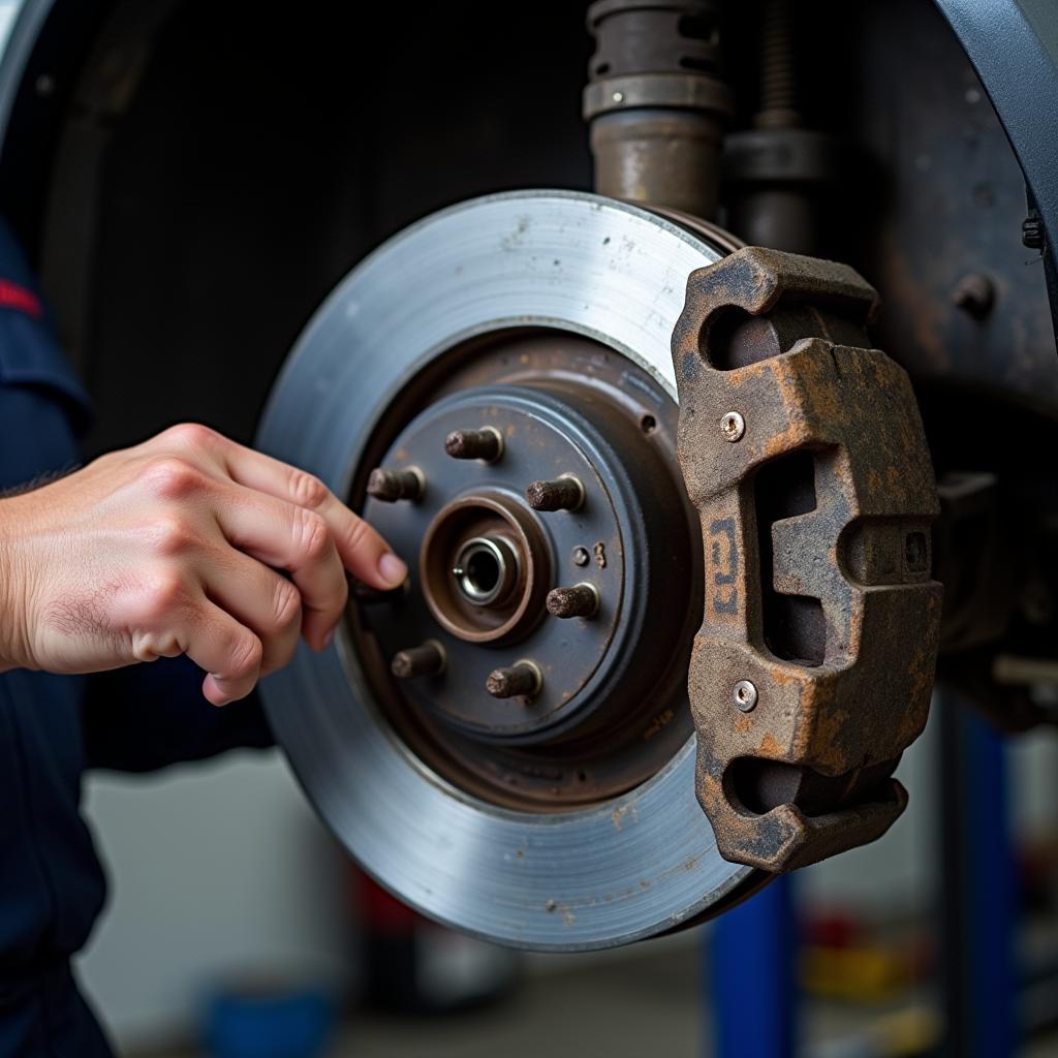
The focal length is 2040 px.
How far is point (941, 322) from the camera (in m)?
1.016
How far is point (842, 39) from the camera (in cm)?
103.6
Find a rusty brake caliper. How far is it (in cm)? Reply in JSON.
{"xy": [804, 556], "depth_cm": 78.4}
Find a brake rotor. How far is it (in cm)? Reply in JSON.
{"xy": [480, 615], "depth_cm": 89.9}
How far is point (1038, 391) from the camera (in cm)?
97.8
